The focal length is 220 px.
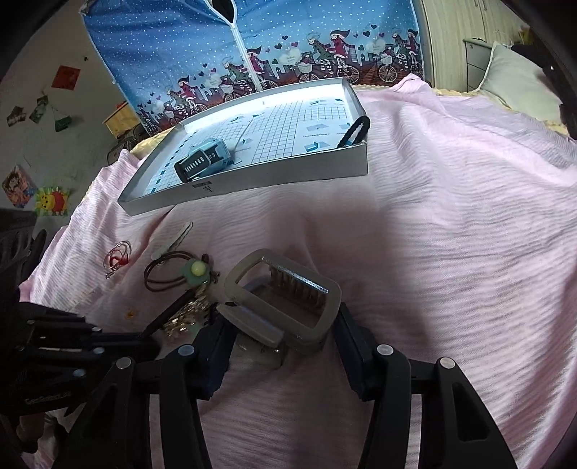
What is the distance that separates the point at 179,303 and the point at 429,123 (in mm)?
290

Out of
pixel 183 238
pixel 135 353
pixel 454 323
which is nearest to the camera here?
pixel 454 323

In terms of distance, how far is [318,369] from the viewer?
10.1 centimetres

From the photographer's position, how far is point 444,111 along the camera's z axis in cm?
16.6

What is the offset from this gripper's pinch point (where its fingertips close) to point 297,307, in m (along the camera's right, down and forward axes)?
(0.006, -0.006, -0.011)

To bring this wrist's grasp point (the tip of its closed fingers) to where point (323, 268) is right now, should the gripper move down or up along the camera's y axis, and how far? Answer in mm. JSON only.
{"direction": "up", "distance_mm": 25}

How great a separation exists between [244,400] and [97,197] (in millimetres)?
488

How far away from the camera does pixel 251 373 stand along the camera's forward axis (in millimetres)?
109

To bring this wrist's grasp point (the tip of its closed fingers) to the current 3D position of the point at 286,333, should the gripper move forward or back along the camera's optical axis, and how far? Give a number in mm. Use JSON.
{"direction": "back", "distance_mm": 33}

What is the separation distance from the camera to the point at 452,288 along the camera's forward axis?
102 millimetres

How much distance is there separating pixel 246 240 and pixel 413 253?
0.126 m

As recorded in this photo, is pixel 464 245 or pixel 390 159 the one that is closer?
pixel 464 245

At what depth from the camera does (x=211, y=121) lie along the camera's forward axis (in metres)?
0.373

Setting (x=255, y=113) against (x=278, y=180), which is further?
(x=255, y=113)

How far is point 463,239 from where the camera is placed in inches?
4.59

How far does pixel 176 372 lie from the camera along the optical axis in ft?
0.203

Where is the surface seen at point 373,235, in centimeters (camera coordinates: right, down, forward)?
(6.0, -1.1, 14.3)

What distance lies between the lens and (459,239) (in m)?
0.118

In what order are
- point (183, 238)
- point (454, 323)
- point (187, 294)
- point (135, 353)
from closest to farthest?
point (454, 323) → point (135, 353) → point (187, 294) → point (183, 238)

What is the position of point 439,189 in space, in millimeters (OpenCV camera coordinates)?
(122, -49, 139)

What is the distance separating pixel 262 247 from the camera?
0.551 feet

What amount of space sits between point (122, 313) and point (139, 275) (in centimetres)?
5.4

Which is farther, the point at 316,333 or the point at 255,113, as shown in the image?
the point at 255,113

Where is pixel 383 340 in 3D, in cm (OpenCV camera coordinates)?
(5.2, 4.7, 10.2)

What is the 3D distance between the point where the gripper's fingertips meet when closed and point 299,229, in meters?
0.065

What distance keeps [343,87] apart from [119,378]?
0.427 m

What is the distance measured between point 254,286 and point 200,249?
3.56 inches
